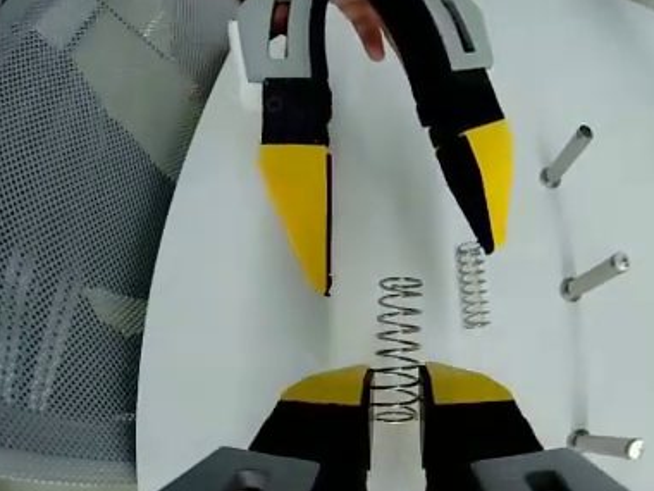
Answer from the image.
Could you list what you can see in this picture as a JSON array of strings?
["large coil spring", "small coil spring", "three metal pins", "yellow and black gripper fingers", "part of a hand", "white surface", "grey mesh material"]
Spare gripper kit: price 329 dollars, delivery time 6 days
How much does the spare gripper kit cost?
329 dollars
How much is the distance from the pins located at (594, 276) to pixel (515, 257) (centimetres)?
5.5 cm
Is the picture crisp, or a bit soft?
A bit soft and grainy
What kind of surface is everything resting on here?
It's a smooth white surface with a curved edge, like a tabletop.
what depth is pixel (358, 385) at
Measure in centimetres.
10.1 cm
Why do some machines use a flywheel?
A flywheel stores rotational energy and helps keep the machine's speed steady.
